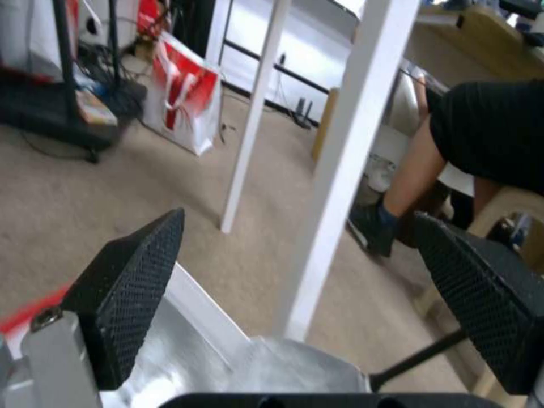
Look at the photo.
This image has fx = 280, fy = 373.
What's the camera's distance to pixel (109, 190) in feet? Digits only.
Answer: 3
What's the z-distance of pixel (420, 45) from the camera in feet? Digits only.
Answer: 4
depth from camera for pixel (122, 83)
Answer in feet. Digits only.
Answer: 4
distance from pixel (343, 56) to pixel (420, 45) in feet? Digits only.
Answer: 6
